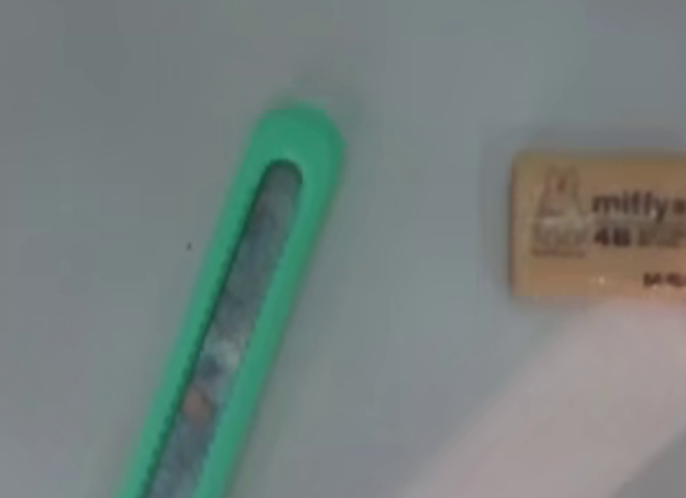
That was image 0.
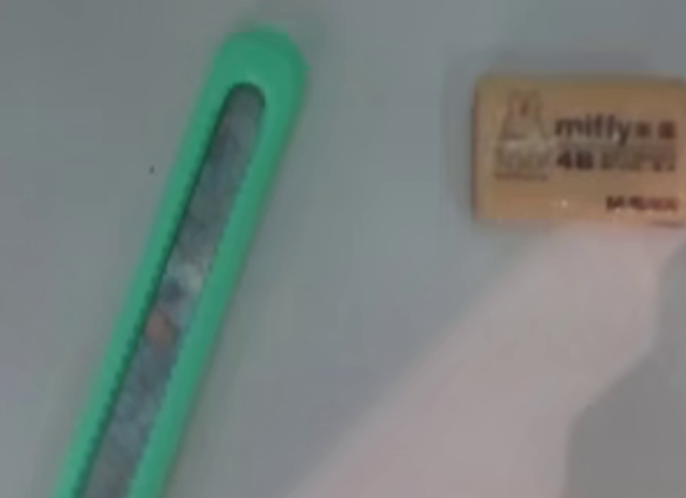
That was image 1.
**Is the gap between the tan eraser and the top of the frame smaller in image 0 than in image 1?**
no

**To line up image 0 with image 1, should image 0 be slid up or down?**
up

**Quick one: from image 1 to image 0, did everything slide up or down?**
down

